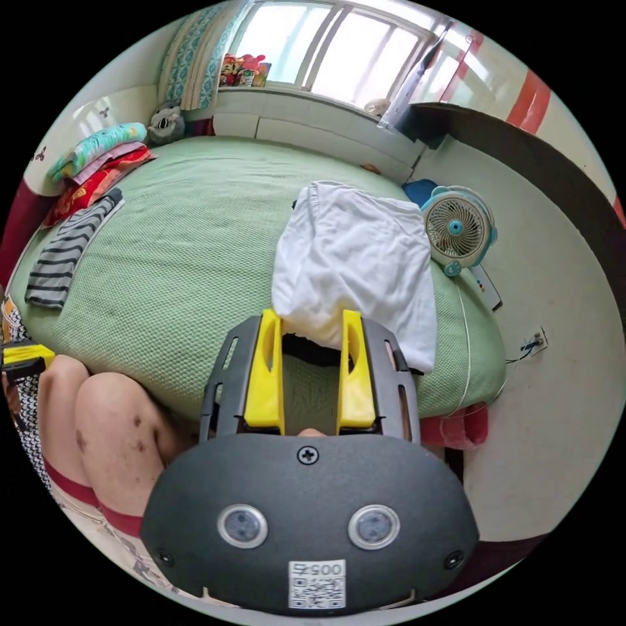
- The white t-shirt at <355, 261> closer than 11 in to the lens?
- Yes
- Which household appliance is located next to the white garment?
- A small electric fan is next to the white garment.
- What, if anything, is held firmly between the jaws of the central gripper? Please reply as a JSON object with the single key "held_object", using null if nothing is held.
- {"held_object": null}
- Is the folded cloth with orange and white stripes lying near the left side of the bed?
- Its stripes are grey and black.
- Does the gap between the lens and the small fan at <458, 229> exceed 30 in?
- No
